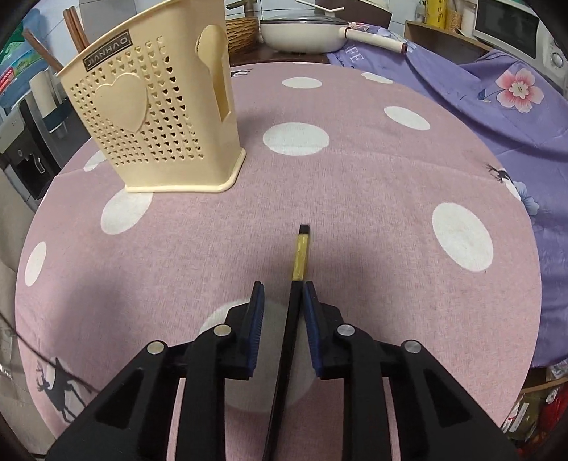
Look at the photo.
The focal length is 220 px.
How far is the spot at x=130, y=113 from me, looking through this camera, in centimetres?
It's 11.8 centimetres away.

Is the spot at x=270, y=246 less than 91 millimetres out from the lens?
No

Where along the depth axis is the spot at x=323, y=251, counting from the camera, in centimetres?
About 14.7 centimetres.

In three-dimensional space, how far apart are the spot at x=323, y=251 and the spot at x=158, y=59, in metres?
Best guess: 0.164 metres.

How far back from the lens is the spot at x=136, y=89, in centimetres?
10.2 centimetres.

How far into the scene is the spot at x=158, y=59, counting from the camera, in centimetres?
Maybe 8.7 centimetres.

